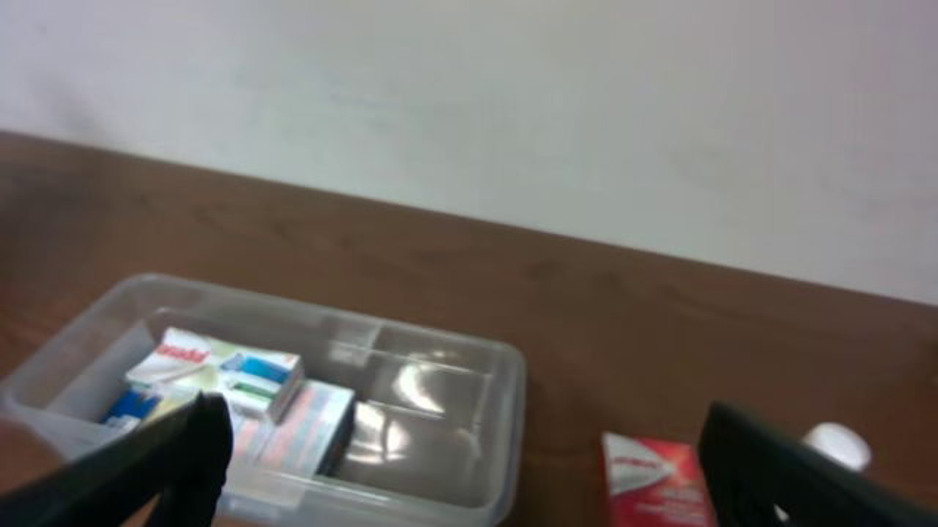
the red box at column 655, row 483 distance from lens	349 millimeters.
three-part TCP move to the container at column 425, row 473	Left: 32 millimeters, down: 233 millimeters and forward: 196 millimeters.
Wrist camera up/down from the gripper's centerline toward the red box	Down.
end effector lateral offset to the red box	Right: 140 millimeters.
